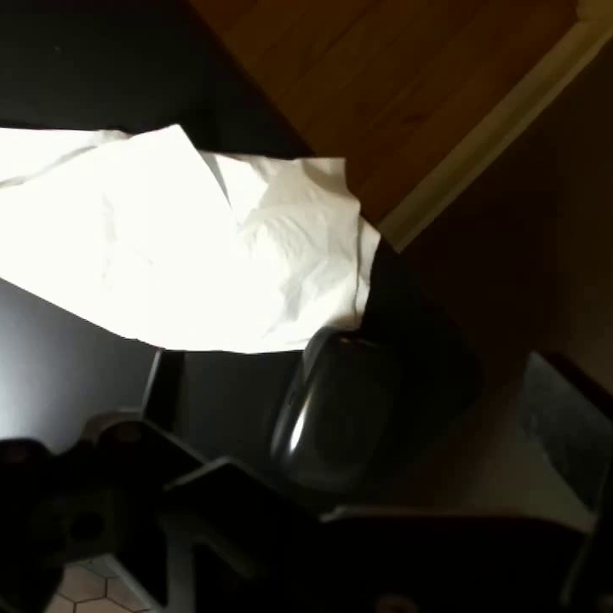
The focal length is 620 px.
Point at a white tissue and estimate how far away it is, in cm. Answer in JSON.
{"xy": [201, 249], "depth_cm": 32.1}
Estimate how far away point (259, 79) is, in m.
0.975
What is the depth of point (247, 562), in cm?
8.0
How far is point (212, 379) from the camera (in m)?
0.342
